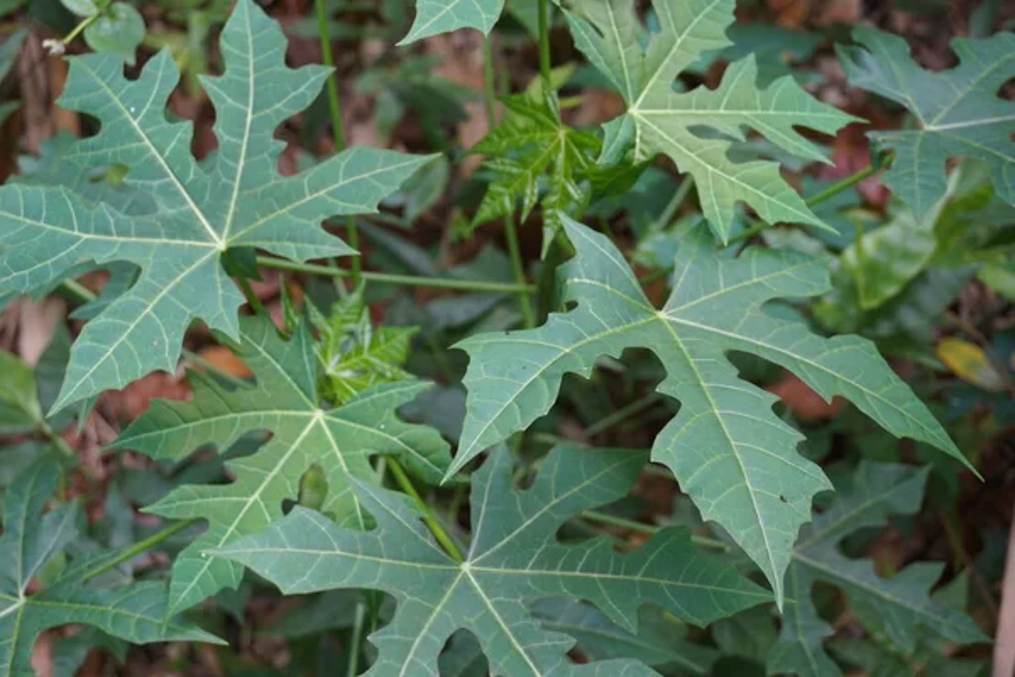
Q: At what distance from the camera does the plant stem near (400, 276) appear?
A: Roughly 22 in from the viewpoint.
